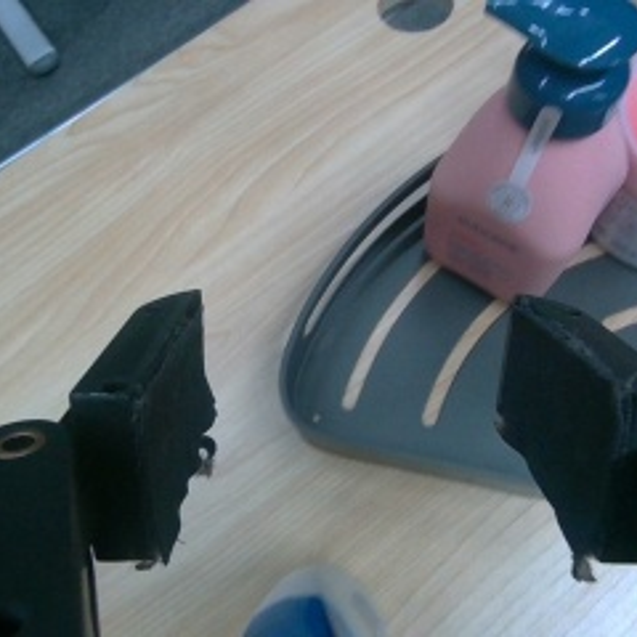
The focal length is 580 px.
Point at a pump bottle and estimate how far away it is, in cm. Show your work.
Pixel: (532, 171)
Endpoints: (470, 120), (624, 169)
Span in pixels = sqrt((624 - 470)^2 + (169 - 120)^2) = 162 px
Real span: about 6.4 cm
Depth = focal length * real span / span in pixels = 580 * 6.4 / 162 = 22.9 cm
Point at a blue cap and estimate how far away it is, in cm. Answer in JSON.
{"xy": [585, 33], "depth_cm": 17.7}
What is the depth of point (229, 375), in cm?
30.7
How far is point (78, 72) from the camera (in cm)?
126.3
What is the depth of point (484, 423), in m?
0.280
